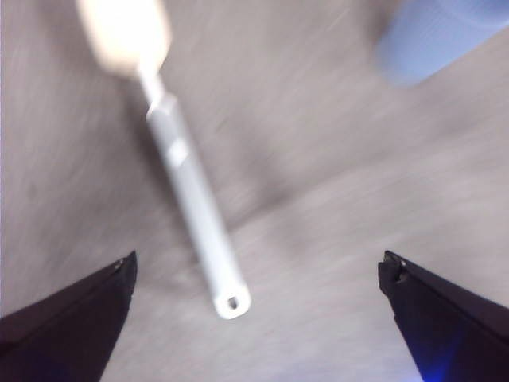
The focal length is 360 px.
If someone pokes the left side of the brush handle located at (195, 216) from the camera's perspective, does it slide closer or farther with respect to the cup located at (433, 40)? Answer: Closer
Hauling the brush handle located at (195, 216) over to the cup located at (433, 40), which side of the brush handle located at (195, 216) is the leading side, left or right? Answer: Right
